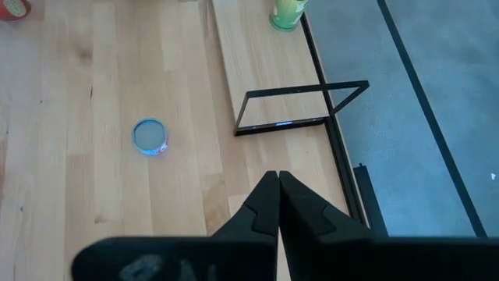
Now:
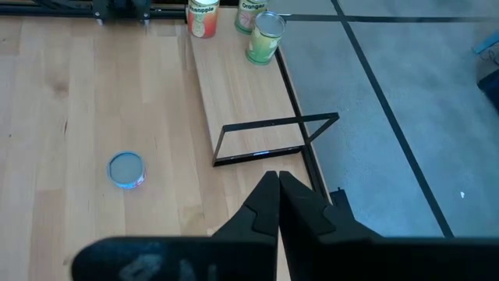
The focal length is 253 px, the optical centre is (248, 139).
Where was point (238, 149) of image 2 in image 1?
[260, 118]
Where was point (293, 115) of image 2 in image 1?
[318, 82]
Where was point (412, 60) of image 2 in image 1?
[450, 30]
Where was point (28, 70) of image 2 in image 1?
[54, 37]
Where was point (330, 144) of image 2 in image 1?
[353, 119]
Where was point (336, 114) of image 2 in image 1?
[366, 82]
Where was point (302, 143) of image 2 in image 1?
[327, 114]
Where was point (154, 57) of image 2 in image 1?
[175, 23]
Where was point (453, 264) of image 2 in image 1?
on the gripper
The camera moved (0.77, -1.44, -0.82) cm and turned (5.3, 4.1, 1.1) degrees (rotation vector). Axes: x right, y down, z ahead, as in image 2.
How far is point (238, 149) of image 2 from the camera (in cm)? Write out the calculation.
Same point in image 1: (260, 118)
Lens distortion: small
Corrected for the turn = (260, 118) rotated by (-5.3, -4.1, -1.1) degrees = (242, 141)
Parallax in y = 141 - 149 = -8 px, too small to triangulate
Depth by eye: about 51.2 cm
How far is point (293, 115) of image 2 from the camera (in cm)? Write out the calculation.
Same point in image 1: (318, 82)
Lens distortion: small
Corrected for the turn = (318, 82) rotated by (-5.3, -4.1, -1.1) degrees = (297, 106)
Parallax in y = 106 - 115 = -9 px, too small to triangulate
Depth by eye: about 57.4 cm
